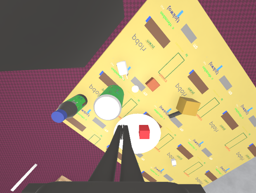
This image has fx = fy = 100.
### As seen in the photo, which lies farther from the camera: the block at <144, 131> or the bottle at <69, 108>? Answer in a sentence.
Of the two, the block at <144, 131> and the bottle at <69, 108>, the farther is the block.

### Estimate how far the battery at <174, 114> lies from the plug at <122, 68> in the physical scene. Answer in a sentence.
The real-world distance between the plug at <122, 68> and the battery at <174, 114> is approximately 24.1 centimetres.

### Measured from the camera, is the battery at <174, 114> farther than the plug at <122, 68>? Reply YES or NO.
YES

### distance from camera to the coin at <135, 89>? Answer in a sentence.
The range from the camera to the coin at <135, 89> is 34.1 centimetres.

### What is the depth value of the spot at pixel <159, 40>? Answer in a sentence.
The depth of the spot at pixel <159, 40> is 29.8 centimetres.

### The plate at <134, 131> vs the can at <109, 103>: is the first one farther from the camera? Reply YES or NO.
YES

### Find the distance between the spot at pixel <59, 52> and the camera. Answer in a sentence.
Measured from the camera, the spot at pixel <59, 52> is 54.7 centimetres away.

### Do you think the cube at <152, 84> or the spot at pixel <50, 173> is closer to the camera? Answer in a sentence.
Out of the cube at <152, 84> and the spot at pixel <50, 173>, closest to the camera is the cube at <152, 84>.

